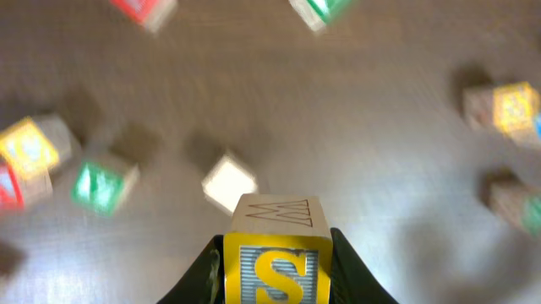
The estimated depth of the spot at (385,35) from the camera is 8.7 inches.
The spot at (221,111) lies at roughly 8.7 inches from the camera.
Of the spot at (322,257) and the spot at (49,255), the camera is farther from the spot at (49,255).
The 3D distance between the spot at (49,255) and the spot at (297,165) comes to 9.0 inches.
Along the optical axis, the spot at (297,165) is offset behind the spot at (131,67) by 1.3 inches.
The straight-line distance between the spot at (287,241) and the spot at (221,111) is 6.4 inches.
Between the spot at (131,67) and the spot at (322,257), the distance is 7.8 inches.
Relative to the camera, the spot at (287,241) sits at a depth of 2.9 inches.
